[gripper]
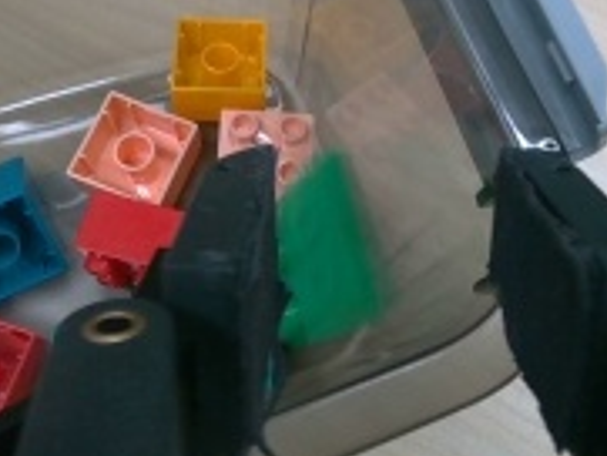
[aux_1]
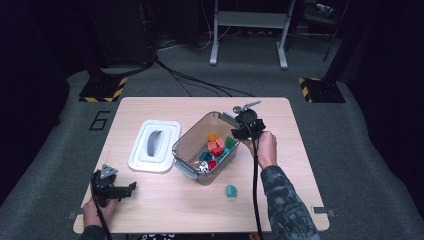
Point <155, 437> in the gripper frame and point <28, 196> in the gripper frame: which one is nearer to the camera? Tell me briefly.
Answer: Closer: point <155, 437> in the gripper frame
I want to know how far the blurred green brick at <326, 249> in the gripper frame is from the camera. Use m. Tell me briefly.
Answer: Somewhere near 0.243 metres.
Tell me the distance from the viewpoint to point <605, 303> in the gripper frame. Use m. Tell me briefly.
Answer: About 0.072 metres.
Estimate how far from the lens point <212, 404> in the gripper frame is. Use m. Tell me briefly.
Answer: Around 0.079 metres.
